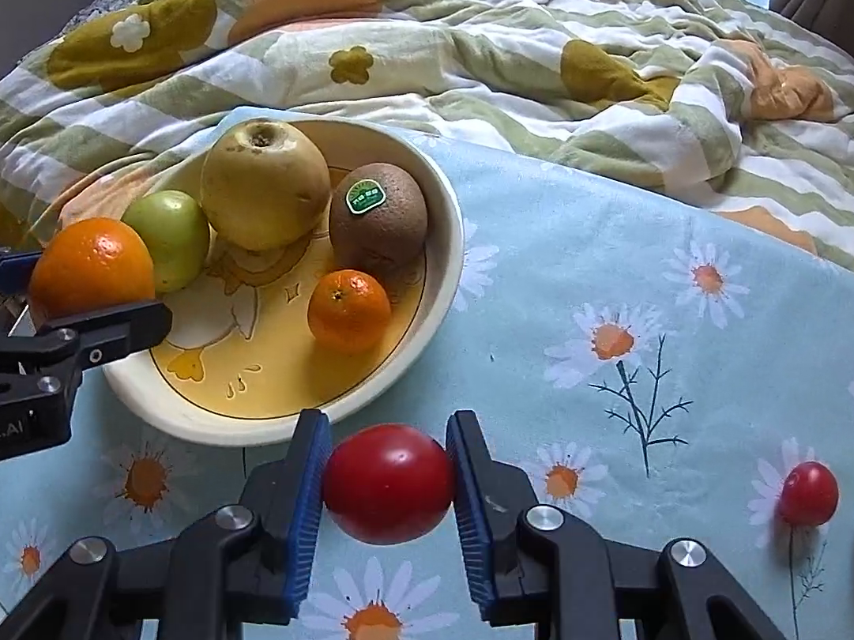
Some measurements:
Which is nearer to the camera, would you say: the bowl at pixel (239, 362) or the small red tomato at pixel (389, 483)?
Pretty sure it's the small red tomato.
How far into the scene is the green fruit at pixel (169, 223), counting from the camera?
It's roughly 23.2 cm from the lens.
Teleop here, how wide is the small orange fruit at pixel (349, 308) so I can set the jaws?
About 3.6 cm, judging by the image.
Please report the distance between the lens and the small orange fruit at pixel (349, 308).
About 20.5 cm.
